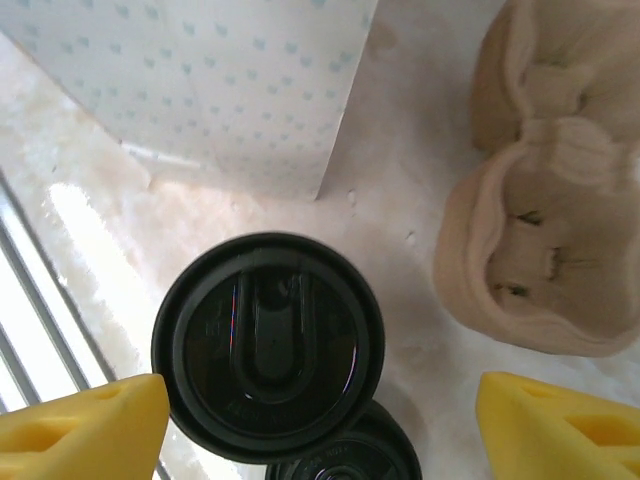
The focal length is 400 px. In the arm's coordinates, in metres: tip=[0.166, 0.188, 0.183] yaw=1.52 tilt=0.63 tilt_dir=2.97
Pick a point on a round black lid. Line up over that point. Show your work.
Round black lid: pixel (267, 344)
Where the gripper would land: (308, 363)
Offset right in the picture ≈ -0.015 m
Offset up in the picture ≈ 0.007 m
Picture right, in the arm's axes = (cos(yaw), sin(yaw)) = (cos(1.52), sin(1.52)) = (0.051, 0.999)
Picture up, in the arm's axes = (-sin(yaw), cos(yaw)) = (-0.999, 0.051)
Move = offset right · picture right + offset up · picture up = -0.015 · (0.051, 0.999) + 0.007 · (-0.999, 0.051) = (-0.008, -0.015) m
New position = tip + move = (0.166, 0.188) + (-0.008, -0.015) = (0.158, 0.173) m
Length of the move = √((-0.008)² + (-0.015)²) = 0.017 m
Lined up to begin with (within 0.02 m)? 0.017 < 0.02, so yes
